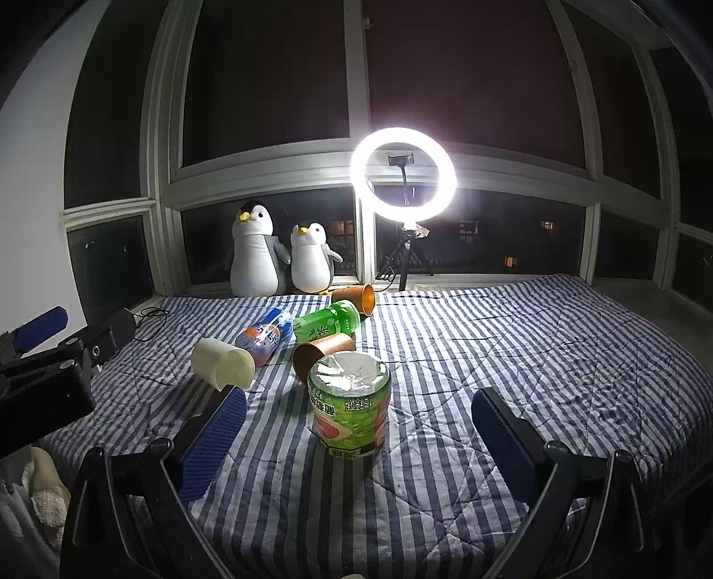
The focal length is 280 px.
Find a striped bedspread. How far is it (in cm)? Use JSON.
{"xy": [335, 521], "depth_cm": 20.3}
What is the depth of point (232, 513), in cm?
19.9
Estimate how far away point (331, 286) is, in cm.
86.5
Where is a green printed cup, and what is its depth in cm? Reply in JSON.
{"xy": [350, 385], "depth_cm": 25.6}
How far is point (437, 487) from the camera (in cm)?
23.1
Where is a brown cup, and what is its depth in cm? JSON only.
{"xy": [305, 354], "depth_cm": 40.4}
